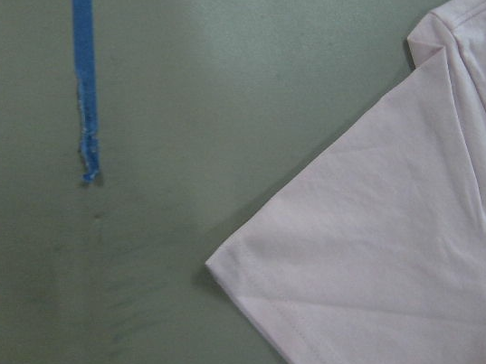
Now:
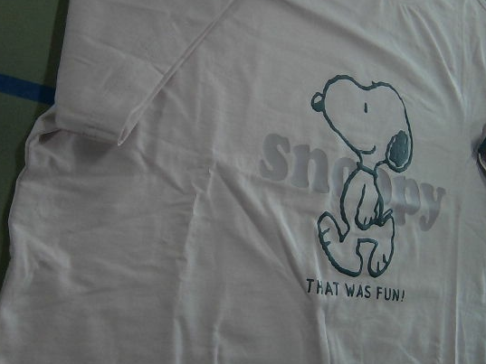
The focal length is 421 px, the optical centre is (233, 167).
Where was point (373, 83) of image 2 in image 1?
out of view
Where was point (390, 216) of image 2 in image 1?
out of view
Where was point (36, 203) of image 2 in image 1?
out of view
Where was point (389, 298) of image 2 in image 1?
out of view
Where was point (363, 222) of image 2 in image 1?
out of view
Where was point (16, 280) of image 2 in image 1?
out of view
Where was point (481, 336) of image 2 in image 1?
out of view
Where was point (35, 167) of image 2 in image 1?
out of view
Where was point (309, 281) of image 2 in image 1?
out of view
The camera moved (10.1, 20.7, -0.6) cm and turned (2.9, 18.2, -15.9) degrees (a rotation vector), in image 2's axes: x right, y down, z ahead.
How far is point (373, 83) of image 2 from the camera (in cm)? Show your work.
Same point in image 1: out of view, so can't triangulate
Depth ≈ 37.3 cm
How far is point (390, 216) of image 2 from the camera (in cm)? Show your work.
Same point in image 1: out of view, so can't triangulate
Depth ≈ 36.4 cm
